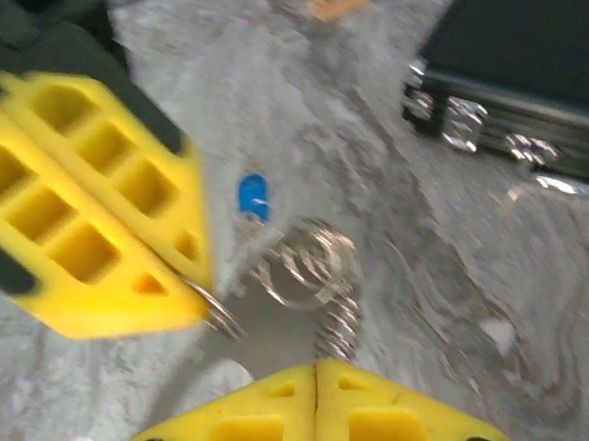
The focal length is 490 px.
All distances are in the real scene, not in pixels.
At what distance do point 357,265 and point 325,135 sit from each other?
13.1 centimetres

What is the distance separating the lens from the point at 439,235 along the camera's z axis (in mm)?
337

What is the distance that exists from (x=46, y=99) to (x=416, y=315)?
0.834 feet

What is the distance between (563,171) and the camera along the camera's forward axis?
0.34m

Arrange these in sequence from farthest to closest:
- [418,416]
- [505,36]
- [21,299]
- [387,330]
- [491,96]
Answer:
[505,36] > [491,96] > [387,330] > [21,299] > [418,416]

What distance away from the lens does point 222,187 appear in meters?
0.39

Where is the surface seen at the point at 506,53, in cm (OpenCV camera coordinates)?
(15.5, -12.2, 34.3)

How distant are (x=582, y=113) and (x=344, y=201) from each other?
17.0 cm

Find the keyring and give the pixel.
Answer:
(309, 261)

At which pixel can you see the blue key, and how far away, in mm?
(253, 197), 369 mm

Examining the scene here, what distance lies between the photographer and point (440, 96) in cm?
34.2

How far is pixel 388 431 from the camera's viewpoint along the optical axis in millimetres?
73

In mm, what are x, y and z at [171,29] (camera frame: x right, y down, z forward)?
(-135, -212, 530)

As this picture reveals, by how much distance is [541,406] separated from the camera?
0.27 m

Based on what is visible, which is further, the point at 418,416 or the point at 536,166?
the point at 536,166

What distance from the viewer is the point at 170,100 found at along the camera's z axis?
0.46 meters

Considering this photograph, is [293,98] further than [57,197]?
Yes

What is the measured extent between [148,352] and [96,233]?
0.743 ft

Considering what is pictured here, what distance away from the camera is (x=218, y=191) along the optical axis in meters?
0.38
